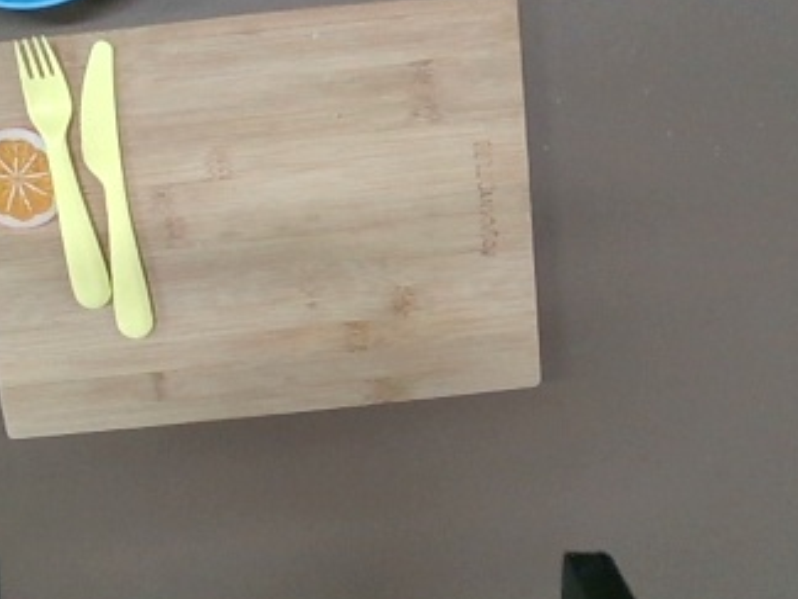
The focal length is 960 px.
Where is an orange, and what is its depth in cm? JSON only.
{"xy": [8, 166], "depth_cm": 54.3}
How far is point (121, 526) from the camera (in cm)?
60.6
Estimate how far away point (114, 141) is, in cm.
54.2
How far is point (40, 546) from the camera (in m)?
0.607
